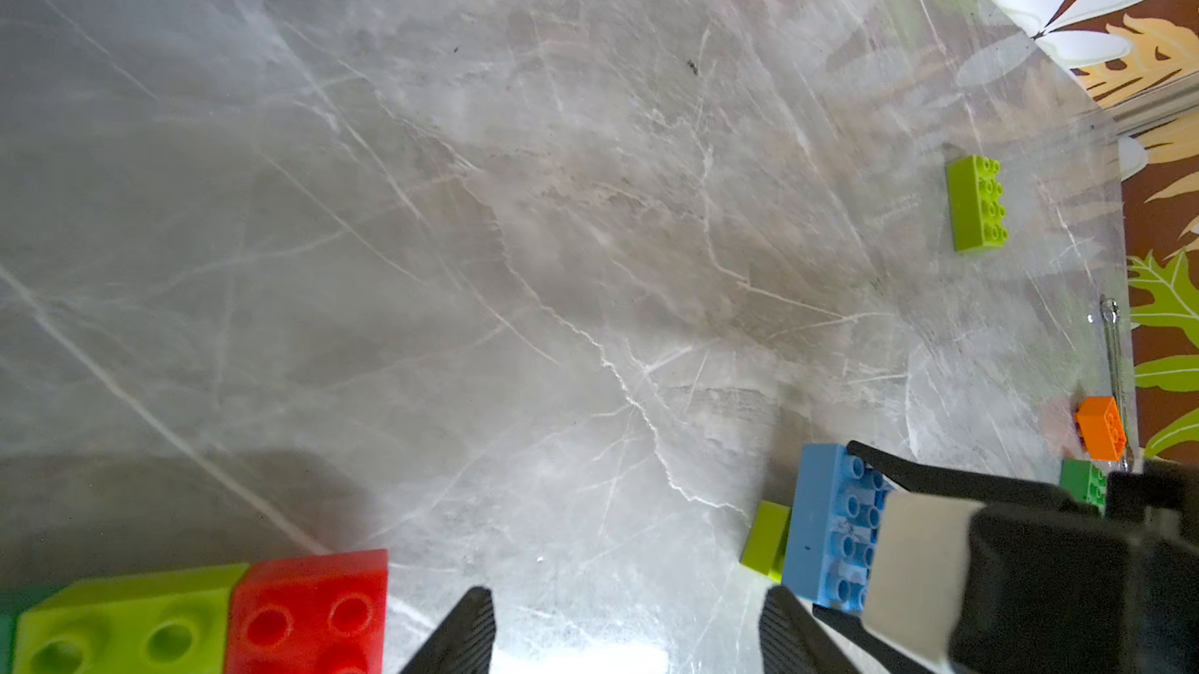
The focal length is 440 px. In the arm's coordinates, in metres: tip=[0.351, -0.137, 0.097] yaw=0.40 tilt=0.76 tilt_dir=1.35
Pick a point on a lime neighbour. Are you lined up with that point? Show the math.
Lime neighbour: pixel (122, 662)
Spot straight below the gripper: (520, 531)
Gap right in the image ≈ -0.093 m
Gap up in the image ≈ -0.007 m
Image right, in the arm's axes = (cos(yaw), sin(yaw)) = (cos(0.40), sin(0.40)) = (0.921, 0.389)
Image up, in the arm's axes = (-sin(yaw), cos(yaw)) = (-0.389, 0.921)
Move = gap right × image right + gap up × image up = -0.093 × (0.921, 0.389) + (-0.007) × (-0.389, 0.921) = (-0.083, -0.043) m
Target = tip + move = (0.351, -0.137) + (-0.083, -0.043) = (0.268, -0.180) m
Length of the move = √((-0.083)² + (-0.043)²) = 0.093 m
Lined up (within 0.02 m)? 0.093 ≥ 0.02, so no
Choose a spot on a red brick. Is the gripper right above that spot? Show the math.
Red brick: pixel (306, 649)
Spot straight below the gripper: (520, 531)
Gap right in the image ≈ -0.062 m
Gap up in the image ≈ -0.012 m
Image right, in the arm's axes = (cos(yaw), sin(yaw)) = (cos(0.40), sin(0.40)) = (0.921, 0.389)
Image up, in the arm's axes = (-sin(yaw), cos(yaw)) = (-0.389, 0.921)
Move = gap right × image right + gap up × image up = -0.062 × (0.921, 0.389) + (-0.012) × (-0.389, 0.921) = (-0.052, -0.035) m
Target = tip + move = (0.351, -0.137) + (-0.052, -0.035) = (0.299, -0.172) m
Length of the move = √((-0.052)² + (-0.035)²) = 0.063 m
Lined up (within 0.02 m)? 0.063 ≥ 0.02, so no
